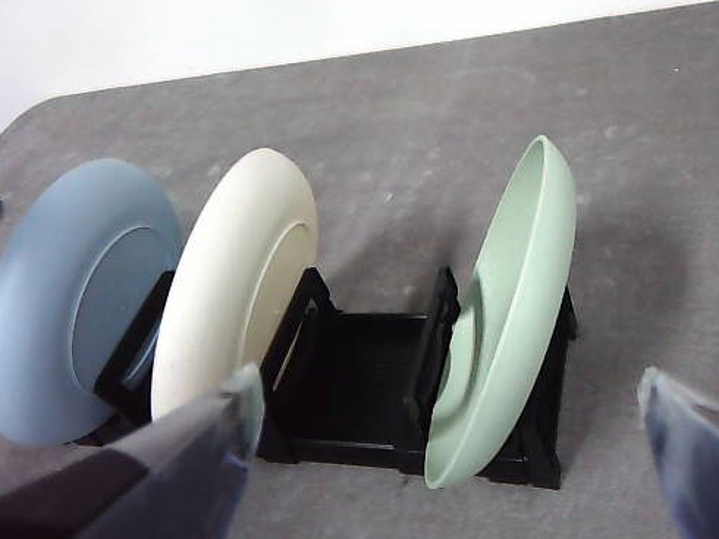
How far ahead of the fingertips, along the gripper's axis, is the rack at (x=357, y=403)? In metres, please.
Close to 0.282 metres.
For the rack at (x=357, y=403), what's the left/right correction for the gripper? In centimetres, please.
6.8 centimetres left, approximately.
